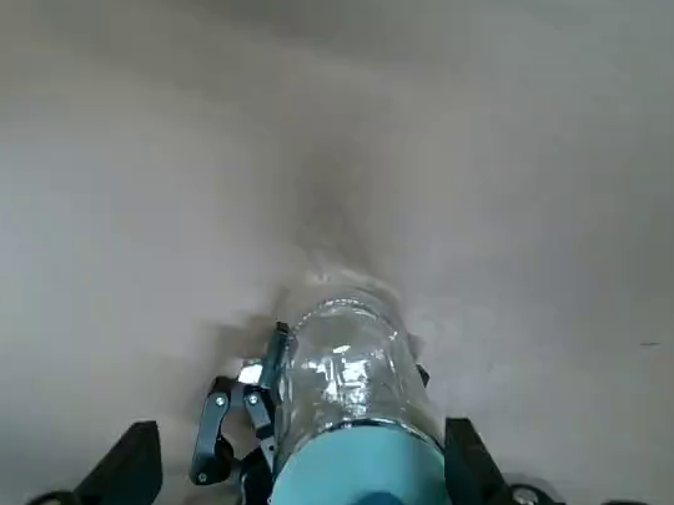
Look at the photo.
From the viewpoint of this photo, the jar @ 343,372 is 20 cm away.
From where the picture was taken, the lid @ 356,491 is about 14 cm away.
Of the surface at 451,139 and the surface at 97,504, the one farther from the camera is the surface at 451,139.
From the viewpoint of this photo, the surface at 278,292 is 31 cm away.
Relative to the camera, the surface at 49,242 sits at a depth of 30 cm.
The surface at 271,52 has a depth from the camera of 28 cm.
